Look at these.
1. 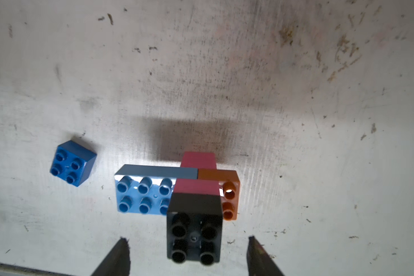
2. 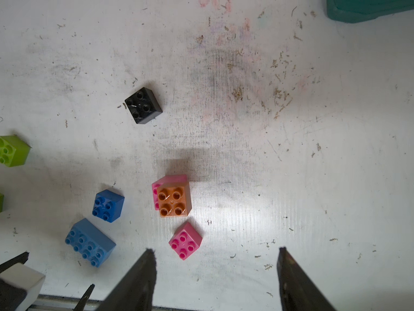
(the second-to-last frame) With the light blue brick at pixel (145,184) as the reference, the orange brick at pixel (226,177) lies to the right in the picture.
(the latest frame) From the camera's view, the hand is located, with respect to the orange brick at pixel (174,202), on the right.
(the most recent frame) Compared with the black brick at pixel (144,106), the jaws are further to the right in the image.
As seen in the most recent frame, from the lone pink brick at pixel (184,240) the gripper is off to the right.
